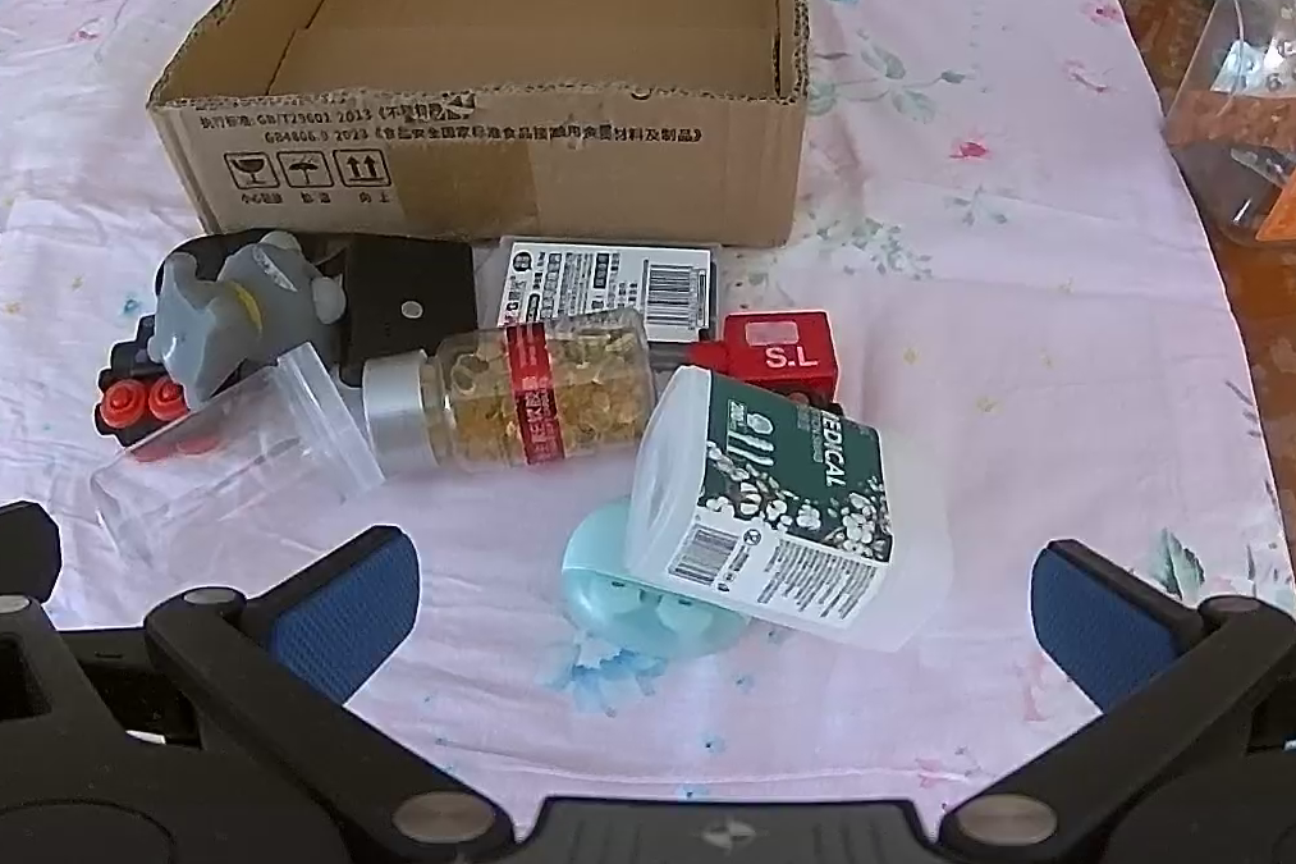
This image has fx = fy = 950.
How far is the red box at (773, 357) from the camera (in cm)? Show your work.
Actual size ≈ 5.0 cm
Edge pixels: (690, 357), (836, 357)
Size in the image = 836 − 690 = 146 px
Depth = focal length × actual size ÷ size in the image = 950 × 5.0 ÷ 146 = 32.5 cm
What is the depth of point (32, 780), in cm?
4.9
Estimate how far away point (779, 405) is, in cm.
27.5
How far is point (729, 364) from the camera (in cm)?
31.7
